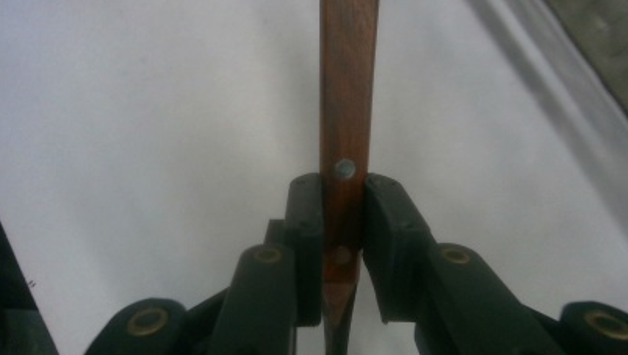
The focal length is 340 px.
If you measured straight from point column 303, row 349 to the fork at pixel column 346, row 131 with a ruler, what would you get?
Point column 303, row 349 and the fork at pixel column 346, row 131 sit about 8.7cm from each other.
What's the range from the camera to point column 312, row 36?
Point column 312, row 36 appears at a camera distance of 14.5cm.
Please determine how far apart point column 223, row 190 and point column 494, row 190 are.
Measured in 3D, the distance from point column 223, row 190 to point column 494, row 190 is 11.0cm.
Give me the depth of point column 223, row 190.
The scene depth at point column 223, row 190 is 14.2cm.
Point column 494, row 190 is it farther from camera than the fork at pixel column 346, row 131? Reply YES or NO.
YES
How far is point column 142, row 220 from me, looking through this camera?
By my estimate, point column 142, row 220 is 14.3cm from the camera.
